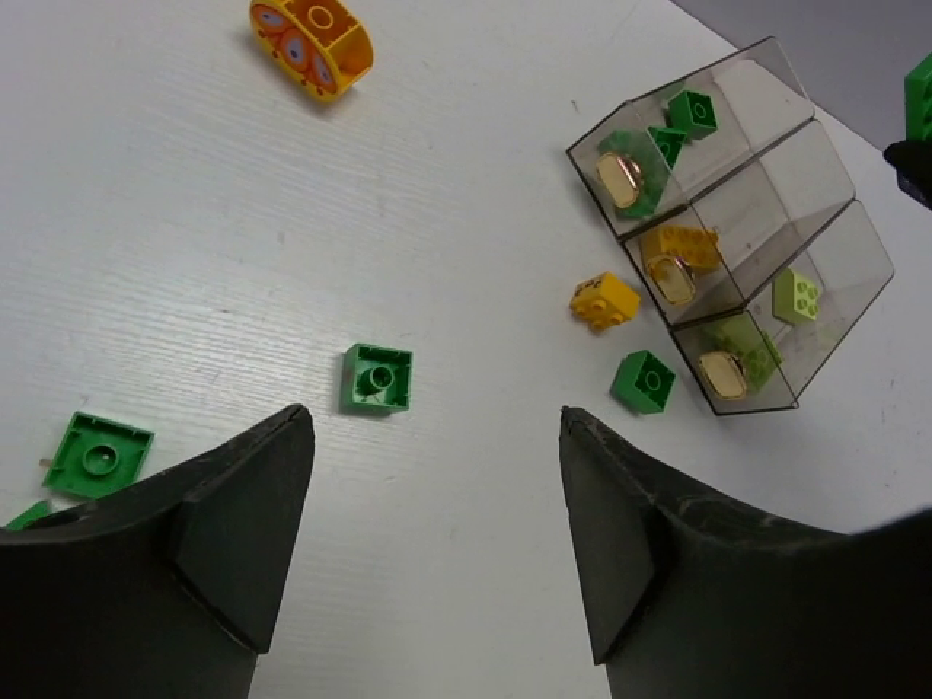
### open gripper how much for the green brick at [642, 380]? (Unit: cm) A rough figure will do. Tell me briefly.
Probably around 4 centimetres.

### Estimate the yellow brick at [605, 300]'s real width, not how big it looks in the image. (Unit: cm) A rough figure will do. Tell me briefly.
4 centimetres wide.

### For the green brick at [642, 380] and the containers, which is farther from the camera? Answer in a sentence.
The containers are the farther one.

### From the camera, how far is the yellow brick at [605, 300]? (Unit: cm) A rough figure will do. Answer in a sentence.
The yellow brick at [605, 300] sits about 37 centimetres away.

